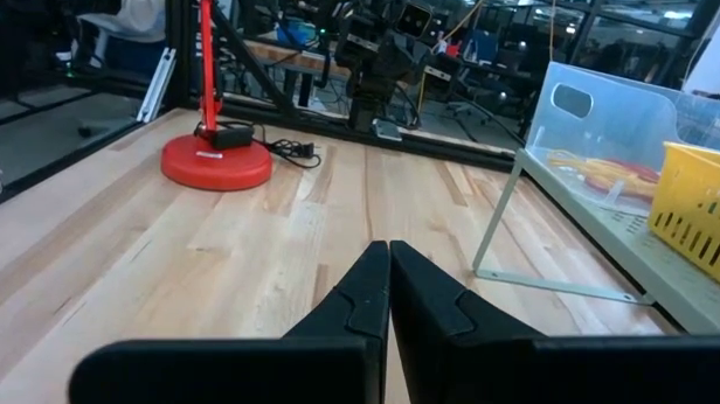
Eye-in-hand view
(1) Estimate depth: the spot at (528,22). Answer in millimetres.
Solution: 3970
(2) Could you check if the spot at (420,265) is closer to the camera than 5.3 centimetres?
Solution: nope
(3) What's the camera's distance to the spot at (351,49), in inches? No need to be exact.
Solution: 23
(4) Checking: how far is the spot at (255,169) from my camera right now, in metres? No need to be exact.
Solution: 0.51
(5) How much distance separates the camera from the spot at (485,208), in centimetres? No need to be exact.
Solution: 61
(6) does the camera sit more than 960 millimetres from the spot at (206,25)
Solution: nope
